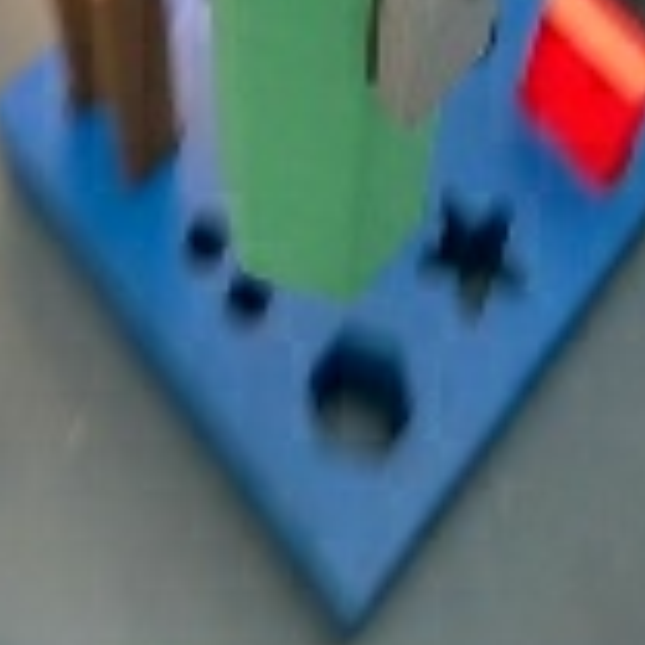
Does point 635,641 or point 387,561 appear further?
point 635,641

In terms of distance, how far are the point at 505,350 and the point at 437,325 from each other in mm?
28

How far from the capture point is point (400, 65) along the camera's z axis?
125 millimetres

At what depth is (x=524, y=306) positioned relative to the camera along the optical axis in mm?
405

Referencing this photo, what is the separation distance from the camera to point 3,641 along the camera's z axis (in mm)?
397

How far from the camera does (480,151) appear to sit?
428mm

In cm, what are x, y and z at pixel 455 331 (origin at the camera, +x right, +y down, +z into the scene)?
(5.4, 0.2, 40.0)

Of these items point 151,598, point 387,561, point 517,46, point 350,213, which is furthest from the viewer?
point 517,46

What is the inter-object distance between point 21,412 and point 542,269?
0.754 feet

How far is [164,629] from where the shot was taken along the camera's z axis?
1.325 feet

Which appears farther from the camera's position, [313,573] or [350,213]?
[313,573]

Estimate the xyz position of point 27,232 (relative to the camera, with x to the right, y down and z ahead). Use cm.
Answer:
(-14.1, -3.2, 45.6)

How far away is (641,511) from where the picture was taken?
0.433 m

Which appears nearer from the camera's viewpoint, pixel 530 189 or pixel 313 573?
pixel 313 573

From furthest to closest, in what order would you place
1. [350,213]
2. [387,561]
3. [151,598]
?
[151,598]
[387,561]
[350,213]

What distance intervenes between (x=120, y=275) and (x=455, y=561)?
165 millimetres

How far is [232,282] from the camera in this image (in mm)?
400

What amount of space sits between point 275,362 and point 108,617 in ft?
0.342

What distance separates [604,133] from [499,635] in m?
0.160

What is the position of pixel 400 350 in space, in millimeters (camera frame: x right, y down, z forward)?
(31, 7, 395)

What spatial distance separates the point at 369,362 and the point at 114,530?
4.68 inches

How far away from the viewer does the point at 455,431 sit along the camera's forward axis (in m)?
0.386

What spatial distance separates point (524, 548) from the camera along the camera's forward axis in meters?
0.424
